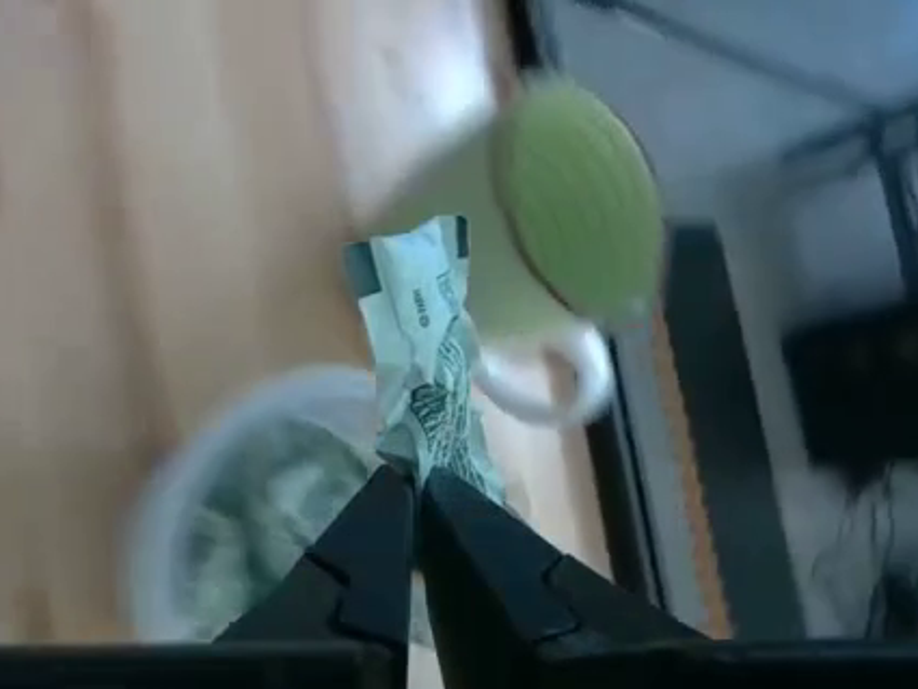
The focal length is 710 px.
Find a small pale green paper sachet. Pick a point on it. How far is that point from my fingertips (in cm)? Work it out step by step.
Where the fingertips would meet: at (431, 505), depth ≈ 10.9 cm
Small pale green paper sachet: at (407, 268), depth ≈ 10.8 cm
Ahead = object depth - fingertip depth = 10.8 - 10.9 = -0.1 cm
Right of the fingertips ≈ -0.4 cm
Down from the fingertips ≈ -3.6 cm
Distance = sqrt(ahead^2 + right^2 + down^2) = sqrt((-0.1)^2 + (-0.4)^2 + (-3.6)^2) = 3.6 cm
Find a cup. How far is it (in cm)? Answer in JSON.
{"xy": [543, 173], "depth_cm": 24.5}
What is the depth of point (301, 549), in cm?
18.3
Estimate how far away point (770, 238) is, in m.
2.40
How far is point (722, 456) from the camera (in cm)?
200.8
